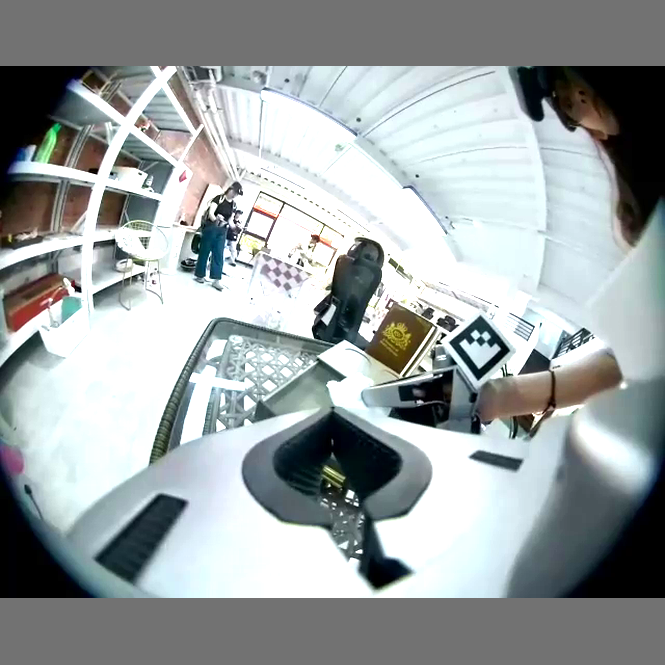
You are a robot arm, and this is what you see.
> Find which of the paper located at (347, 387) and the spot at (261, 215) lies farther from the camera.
The spot at (261, 215)
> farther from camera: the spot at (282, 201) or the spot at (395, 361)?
The spot at (282, 201)
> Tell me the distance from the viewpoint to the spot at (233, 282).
2.64 metres
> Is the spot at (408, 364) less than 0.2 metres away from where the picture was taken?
No
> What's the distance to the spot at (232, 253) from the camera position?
3.69 metres
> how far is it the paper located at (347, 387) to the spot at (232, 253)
4.99 metres
